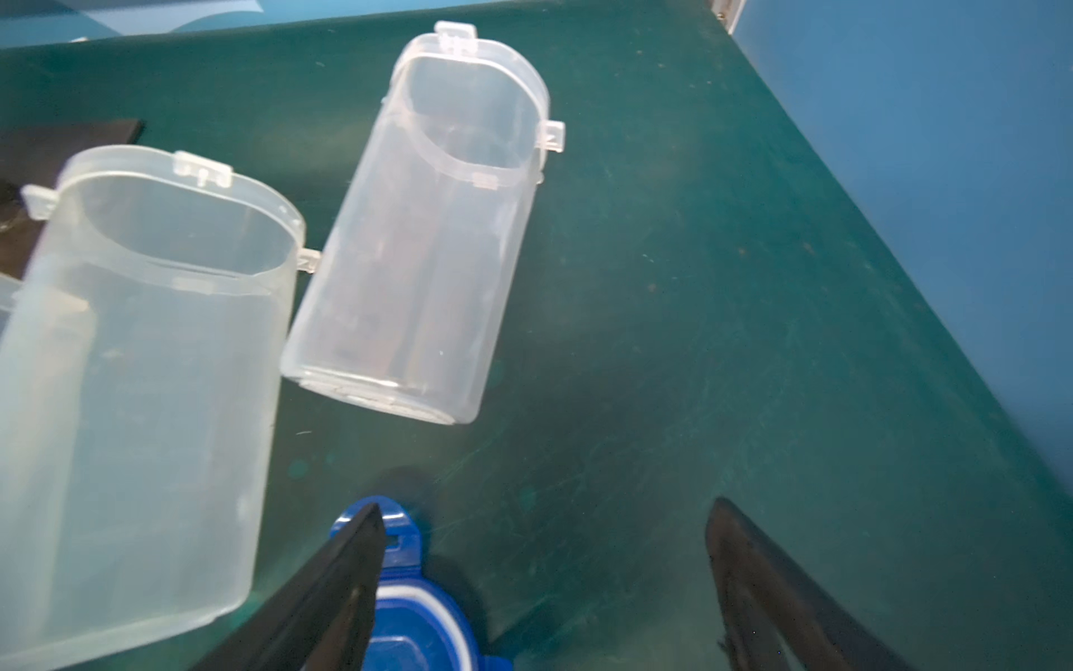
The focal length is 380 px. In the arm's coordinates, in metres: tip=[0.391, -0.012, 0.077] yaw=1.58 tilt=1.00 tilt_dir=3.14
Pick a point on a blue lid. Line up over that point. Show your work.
Blue lid: at (422, 634)
Where the gripper would land: (535, 538)
Offset right in the picture ≈ -0.040 m
Offset up in the picture ≈ -0.029 m
Picture right, in the arm's axes = (cos(yaw), sin(yaw)) = (cos(1.58), sin(1.58)) = (-0.009, 1.000)
Picture up, in the arm's axes = (-sin(yaw), cos(yaw)) = (-1.000, -0.009)
Move = offset right × picture right + offset up × picture up = -0.040 × (-0.009, 1.000) + (-0.029) × (-1.000, -0.009) = (0.029, -0.040) m
New position = tip + move = (0.391, -0.012) + (0.029, -0.040) = (0.420, -0.052) m
Distance to move = √(0.029² + (-0.040)²) = 0.049 m
Lined up already (within 0.02 m)? 0.049 ≥ 0.02, so no
